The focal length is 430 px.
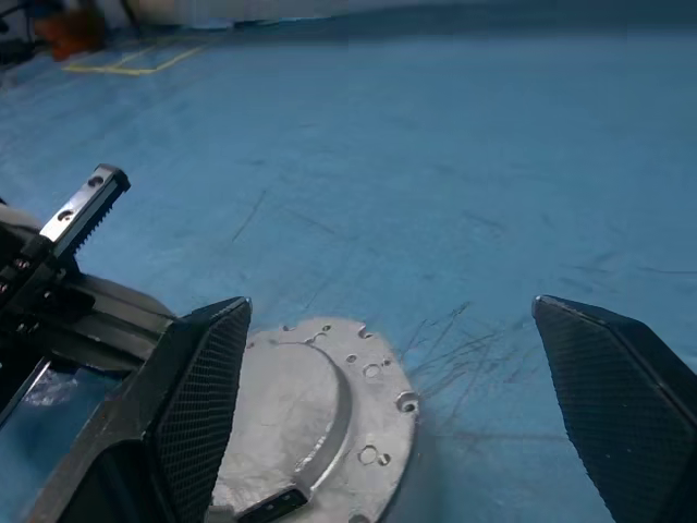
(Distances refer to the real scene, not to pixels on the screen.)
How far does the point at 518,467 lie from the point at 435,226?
136 millimetres

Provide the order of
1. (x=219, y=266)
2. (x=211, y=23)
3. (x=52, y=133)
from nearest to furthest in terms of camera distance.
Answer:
(x=219, y=266) → (x=52, y=133) → (x=211, y=23)

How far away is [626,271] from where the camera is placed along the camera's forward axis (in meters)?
0.20

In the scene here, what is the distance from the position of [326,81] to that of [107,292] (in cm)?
36.5

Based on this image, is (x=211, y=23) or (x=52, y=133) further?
(x=211, y=23)

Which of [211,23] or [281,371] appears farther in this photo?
[211,23]

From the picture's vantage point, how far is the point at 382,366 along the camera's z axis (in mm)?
152

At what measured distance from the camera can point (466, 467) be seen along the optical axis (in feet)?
0.50

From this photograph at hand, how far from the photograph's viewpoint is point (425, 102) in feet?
1.20

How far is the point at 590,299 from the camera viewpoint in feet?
0.62

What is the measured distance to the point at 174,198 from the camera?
0.33 m

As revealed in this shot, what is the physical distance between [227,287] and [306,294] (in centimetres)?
5.0

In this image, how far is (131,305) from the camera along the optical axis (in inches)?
6.40

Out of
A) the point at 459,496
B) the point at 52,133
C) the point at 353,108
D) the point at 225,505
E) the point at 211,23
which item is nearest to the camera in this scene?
the point at 225,505

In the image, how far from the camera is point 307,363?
0.15 metres

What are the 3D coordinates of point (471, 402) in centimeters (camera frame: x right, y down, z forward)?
(5.0, 5.5, 16.8)

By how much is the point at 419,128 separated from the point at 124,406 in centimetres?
31.6

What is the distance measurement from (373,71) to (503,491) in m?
0.41

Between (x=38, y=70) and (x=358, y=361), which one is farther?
(x=38, y=70)

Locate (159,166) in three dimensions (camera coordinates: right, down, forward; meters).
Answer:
(-0.166, -0.087, 0.387)

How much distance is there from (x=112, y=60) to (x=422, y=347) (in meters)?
0.85

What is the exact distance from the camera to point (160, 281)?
260 millimetres

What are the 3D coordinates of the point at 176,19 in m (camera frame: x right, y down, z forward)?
(-0.337, -0.494, 0.863)
